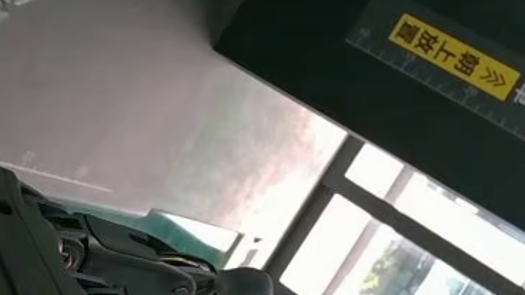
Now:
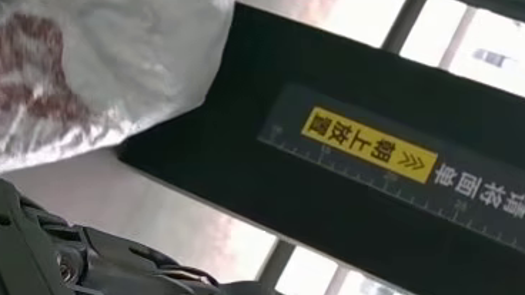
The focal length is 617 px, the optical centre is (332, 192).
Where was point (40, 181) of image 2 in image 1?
[139, 67]
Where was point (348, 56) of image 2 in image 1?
out of view
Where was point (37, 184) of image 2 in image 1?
[136, 70]
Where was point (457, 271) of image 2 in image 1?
[524, 189]
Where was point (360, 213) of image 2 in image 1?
[436, 123]
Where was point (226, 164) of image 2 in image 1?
[310, 63]
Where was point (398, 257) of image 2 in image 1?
[468, 169]
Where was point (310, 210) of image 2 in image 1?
[387, 113]
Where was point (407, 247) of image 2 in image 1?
[478, 161]
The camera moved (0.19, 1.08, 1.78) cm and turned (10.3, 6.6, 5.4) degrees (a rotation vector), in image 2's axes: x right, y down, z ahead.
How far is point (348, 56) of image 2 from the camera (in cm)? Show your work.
Same point in image 1: out of view, so can't triangulate
Depth ≈ 42.6 cm
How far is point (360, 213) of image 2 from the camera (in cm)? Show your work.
Same point in image 1: (436, 123)
Lens distortion: small
Without the rotation = (436, 123) rotated by (-10.3, -6.6, -5.4) degrees = (362, 228)
Parallax in y = 228 - 213 = 15 px
Pixels from centre = 228 - 192 = 36 px
Depth = (focal length × move down - pixels from centre × move ahead) / parallax = (617 × 1.08 - 36 × 1.78) / 15 = (666.36 - 64.08) / 15 = 602.28 / 15 = 40.2 cm
